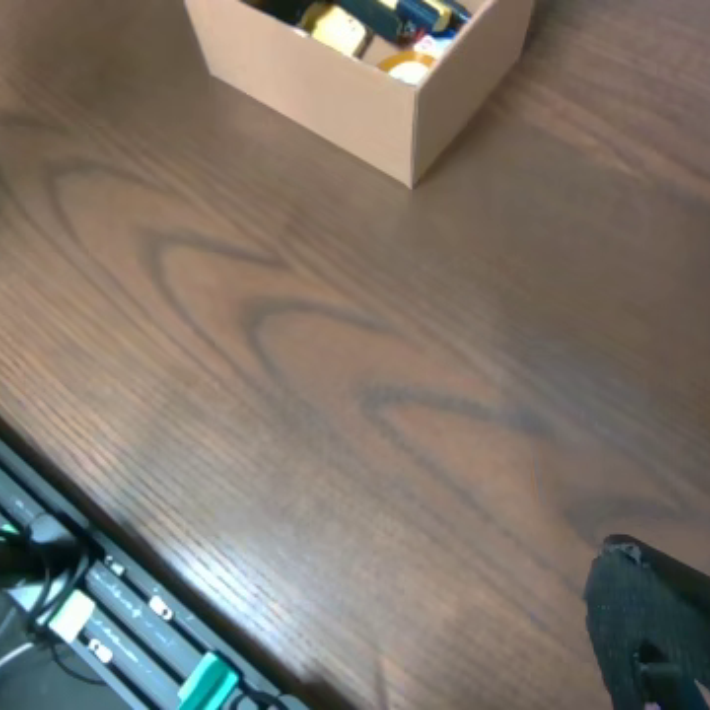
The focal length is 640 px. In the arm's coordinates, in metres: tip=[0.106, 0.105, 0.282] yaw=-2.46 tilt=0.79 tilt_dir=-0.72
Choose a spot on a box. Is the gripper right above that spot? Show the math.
Box: at (393, 121)
Where the gripper would land: (361, 585)
Error right in the picture ~ 0.034 m
Error up in the picture ~ 0.266 m
Picture right, in the arm's axes = (cos(yaw), sin(yaw)) = (cos(-2.46), sin(-2.46)) = (-0.777, -0.630)
Picture up, in the arm's axes = (-sin(yaw), cos(yaw)) = (0.630, -0.777)
Move = error right * picture right + error up * picture up = 0.034 * (-0.777, -0.630) + 0.266 * (0.630, -0.777) = (0.141, -0.228) m
Goal = tip + move = (0.106, 0.105) + (0.141, -0.228) = (0.247, -0.123) m
Distance to move = sqrt(0.141**2 + (-0.228)**2) = 0.268 m
Lined up (within 0.02 m)? 0.268 >= 0.02, so no
